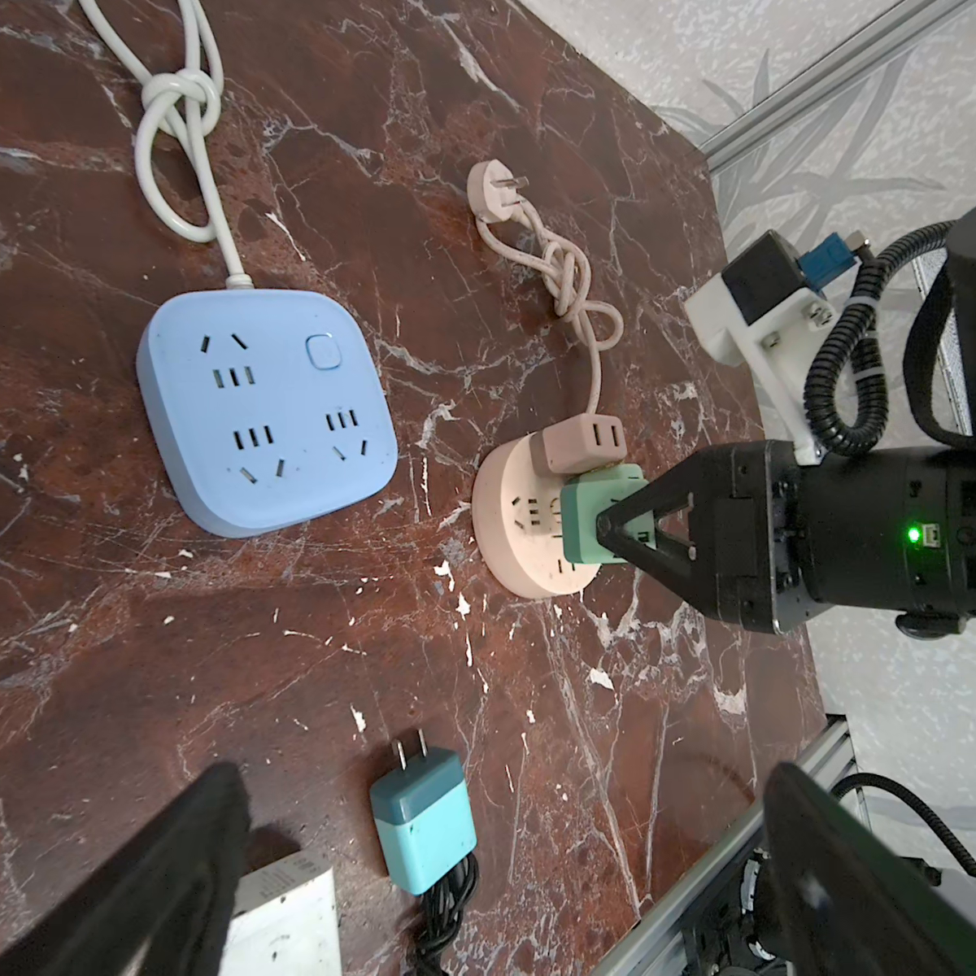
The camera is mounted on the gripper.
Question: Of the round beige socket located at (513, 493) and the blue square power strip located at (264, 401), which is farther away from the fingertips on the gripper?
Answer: The round beige socket.

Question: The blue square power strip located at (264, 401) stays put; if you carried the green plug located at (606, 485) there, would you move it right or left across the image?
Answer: Left.

